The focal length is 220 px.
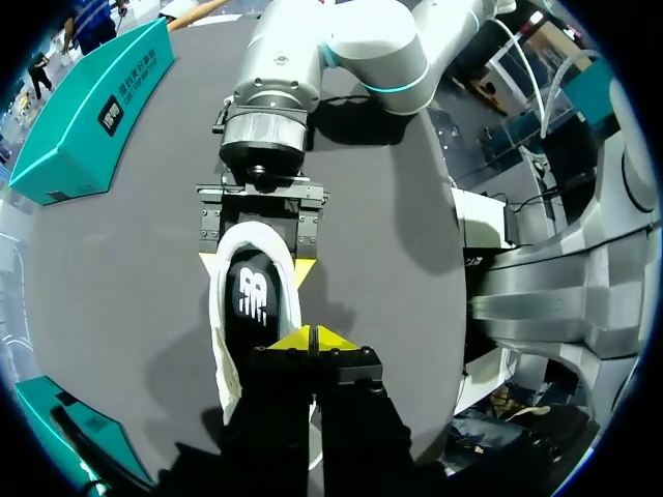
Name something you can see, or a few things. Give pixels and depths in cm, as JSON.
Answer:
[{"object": "dark insole", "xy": [253, 300], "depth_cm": 21.2}]

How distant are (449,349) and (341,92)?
1.666 feet

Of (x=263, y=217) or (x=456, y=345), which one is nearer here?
(x=263, y=217)

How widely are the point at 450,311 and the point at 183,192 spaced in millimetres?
447

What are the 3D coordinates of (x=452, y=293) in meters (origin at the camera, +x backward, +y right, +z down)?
(-0.316, 0.218, 0.079)

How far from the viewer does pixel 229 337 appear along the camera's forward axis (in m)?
0.200

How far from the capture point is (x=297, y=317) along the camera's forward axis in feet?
0.561

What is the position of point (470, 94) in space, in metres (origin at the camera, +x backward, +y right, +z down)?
(-1.880, 1.981, -2.025)

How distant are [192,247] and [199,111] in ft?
0.789

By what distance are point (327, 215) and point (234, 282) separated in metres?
0.149

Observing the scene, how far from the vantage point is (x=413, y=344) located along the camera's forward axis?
285mm

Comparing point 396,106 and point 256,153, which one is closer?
point 256,153

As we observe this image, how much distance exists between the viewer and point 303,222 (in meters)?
0.217

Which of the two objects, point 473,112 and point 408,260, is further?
point 473,112

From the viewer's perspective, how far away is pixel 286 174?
189 mm

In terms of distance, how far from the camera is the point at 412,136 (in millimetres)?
363

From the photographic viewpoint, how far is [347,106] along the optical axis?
0.343 meters

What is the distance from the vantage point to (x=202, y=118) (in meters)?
0.279
